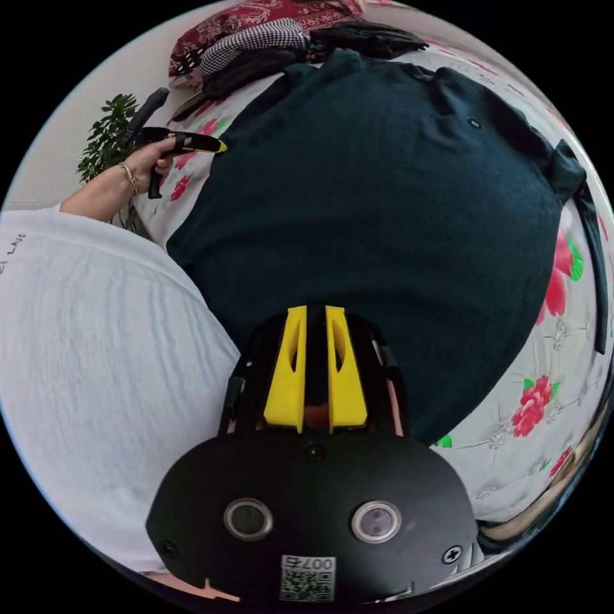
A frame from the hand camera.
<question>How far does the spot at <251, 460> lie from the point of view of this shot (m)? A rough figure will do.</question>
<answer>approximately 0.04 meters</answer>
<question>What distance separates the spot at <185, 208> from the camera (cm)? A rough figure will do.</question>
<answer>approximately 22 centimeters</answer>
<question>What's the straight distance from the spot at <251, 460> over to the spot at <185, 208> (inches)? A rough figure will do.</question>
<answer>approximately 13 inches</answer>
